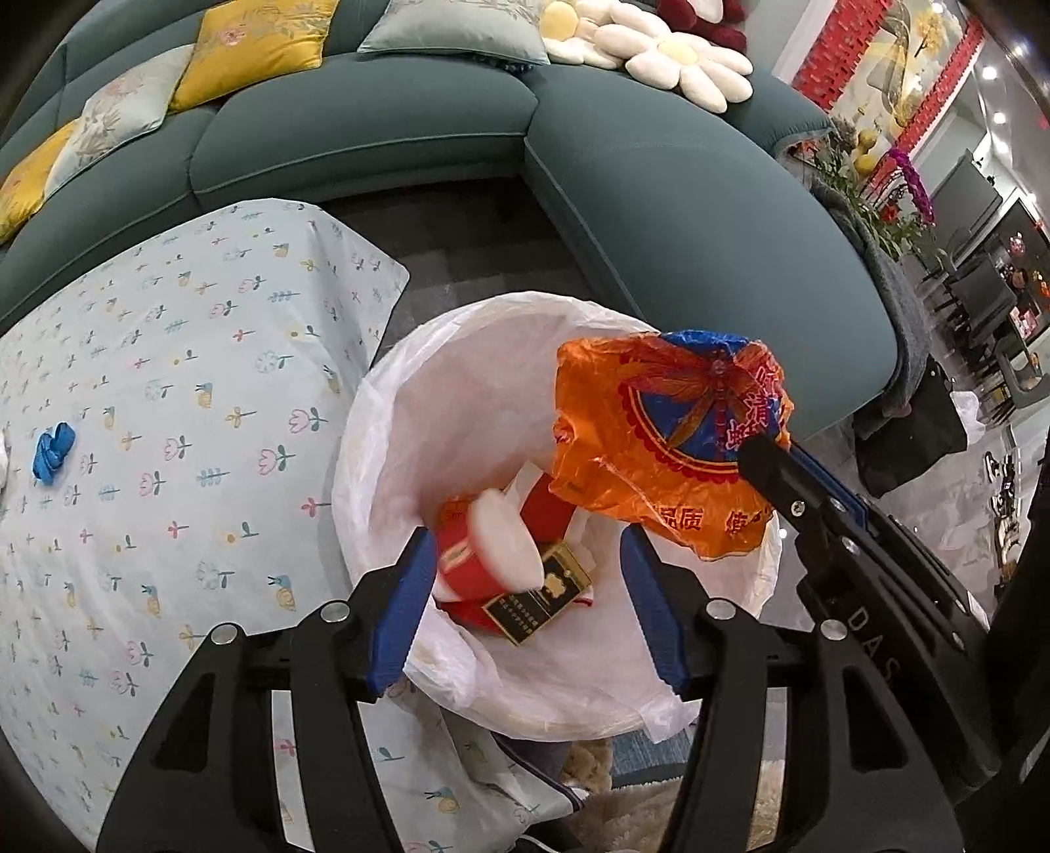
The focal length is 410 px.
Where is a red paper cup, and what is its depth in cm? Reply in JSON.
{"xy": [486, 549], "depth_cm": 30.0}
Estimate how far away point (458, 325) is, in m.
0.22
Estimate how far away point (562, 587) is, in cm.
33.6
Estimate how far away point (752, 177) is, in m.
0.58
